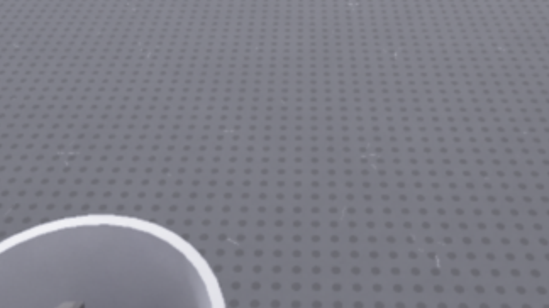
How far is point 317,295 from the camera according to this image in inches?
9.11

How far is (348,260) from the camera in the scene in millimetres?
245

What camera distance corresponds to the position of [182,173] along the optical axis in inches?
11.47

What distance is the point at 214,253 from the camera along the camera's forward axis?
0.251 metres

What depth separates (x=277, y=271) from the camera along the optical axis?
0.792 feet

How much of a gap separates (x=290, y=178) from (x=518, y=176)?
12.6 centimetres

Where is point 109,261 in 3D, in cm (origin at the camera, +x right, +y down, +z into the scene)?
(-5.2, 3.4, 16.0)

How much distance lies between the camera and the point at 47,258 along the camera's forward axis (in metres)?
0.154

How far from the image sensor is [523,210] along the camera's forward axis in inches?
10.40

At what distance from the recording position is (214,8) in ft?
1.396

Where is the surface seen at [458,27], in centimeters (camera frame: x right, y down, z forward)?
(13.9, -9.5, 39.6)

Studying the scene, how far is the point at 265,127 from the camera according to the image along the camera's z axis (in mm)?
318

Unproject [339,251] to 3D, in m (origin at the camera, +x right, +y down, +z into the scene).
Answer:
(0.032, 0.048, 0.249)
